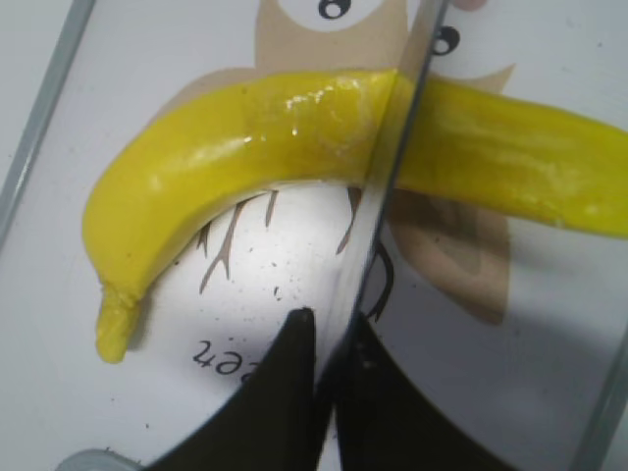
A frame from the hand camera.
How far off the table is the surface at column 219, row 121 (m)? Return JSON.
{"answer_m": 0.026}
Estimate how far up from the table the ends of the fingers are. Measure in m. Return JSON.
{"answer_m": 0.027}
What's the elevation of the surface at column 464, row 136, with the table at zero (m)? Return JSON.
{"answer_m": 0.023}
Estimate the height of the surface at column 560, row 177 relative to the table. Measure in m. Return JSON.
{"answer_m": 0.024}
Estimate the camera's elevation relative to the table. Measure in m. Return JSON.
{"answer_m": 0.145}
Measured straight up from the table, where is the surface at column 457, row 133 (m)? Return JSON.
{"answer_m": 0.023}
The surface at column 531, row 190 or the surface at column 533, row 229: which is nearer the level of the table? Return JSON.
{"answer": "surface at column 533, row 229"}
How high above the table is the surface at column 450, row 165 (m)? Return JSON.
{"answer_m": 0.023}
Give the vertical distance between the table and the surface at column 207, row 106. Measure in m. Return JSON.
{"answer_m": 0.024}
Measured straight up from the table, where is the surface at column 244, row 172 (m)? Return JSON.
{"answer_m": 0.026}
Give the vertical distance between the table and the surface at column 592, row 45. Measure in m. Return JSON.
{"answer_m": 0.000}
